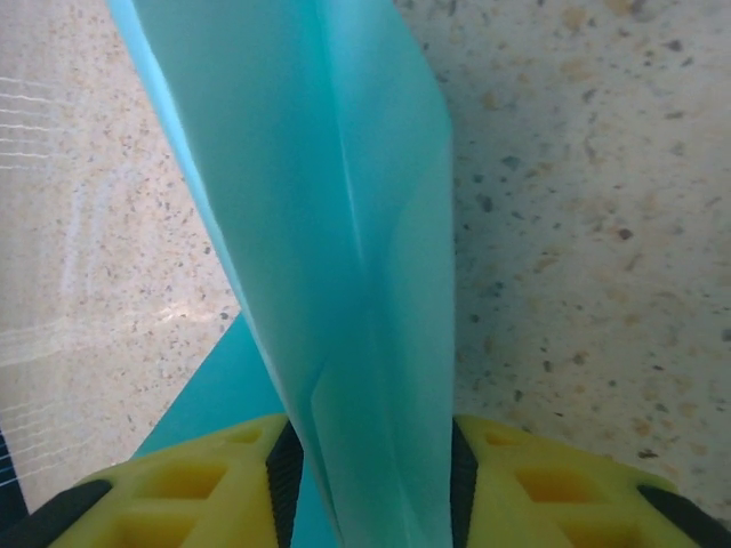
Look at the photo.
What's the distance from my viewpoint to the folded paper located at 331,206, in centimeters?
8.6 cm

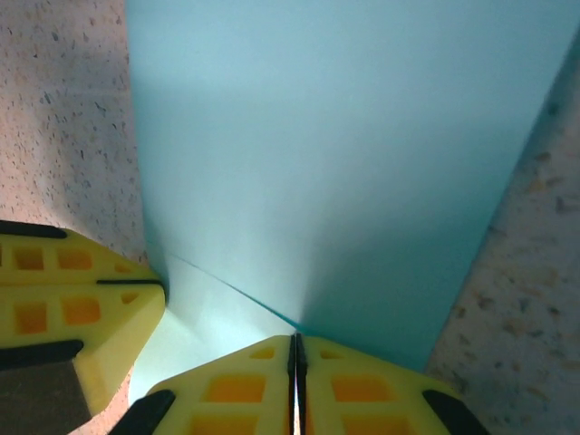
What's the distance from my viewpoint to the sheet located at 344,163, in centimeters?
7.4 cm

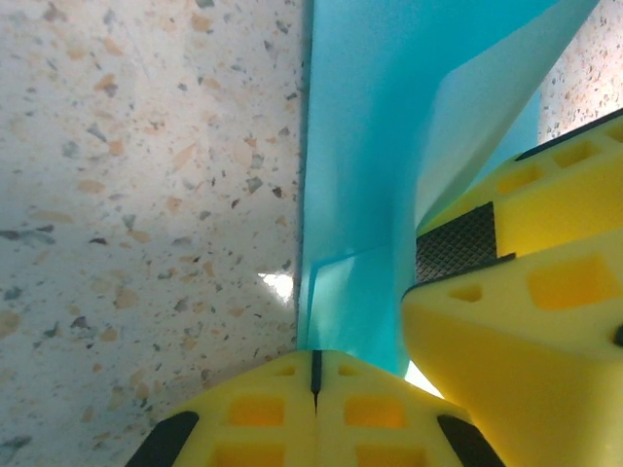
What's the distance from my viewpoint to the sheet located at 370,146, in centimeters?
8.7 cm

